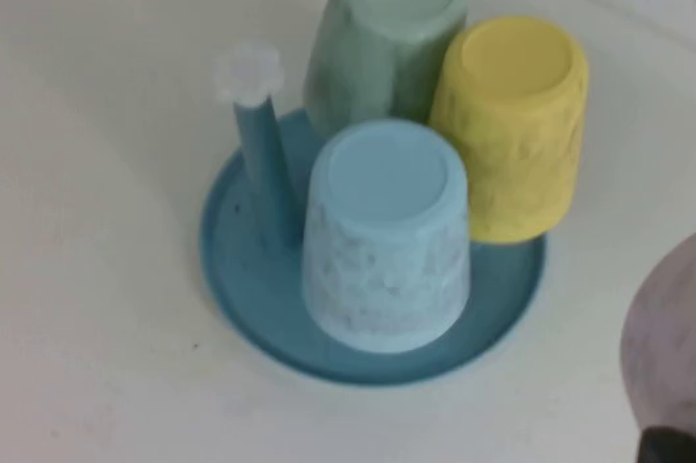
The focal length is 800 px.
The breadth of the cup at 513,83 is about 0.065 m.
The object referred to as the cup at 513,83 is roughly 0.100 m long.
